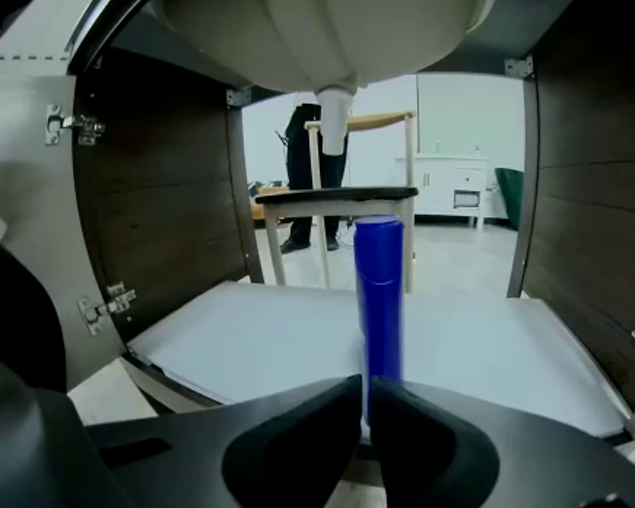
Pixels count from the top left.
The white cabinet floor at (486, 349) vs the drain pipe at (333, 137): is the first one nearer the camera?
yes
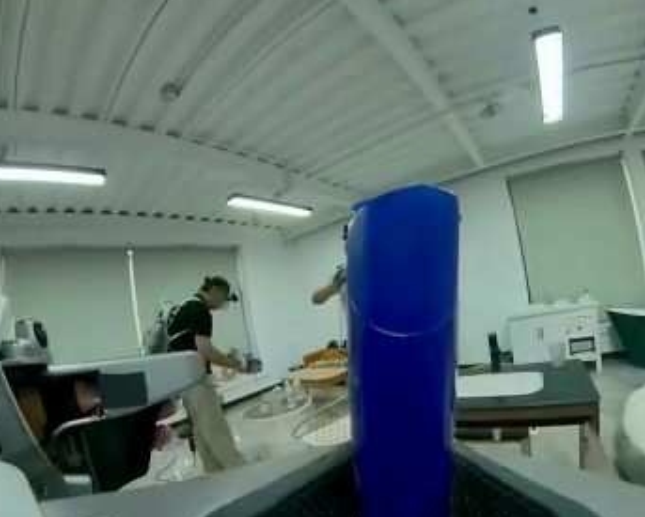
Pixel (606, 433) vs pixel (284, 322): is the first one nearer the camera?
yes
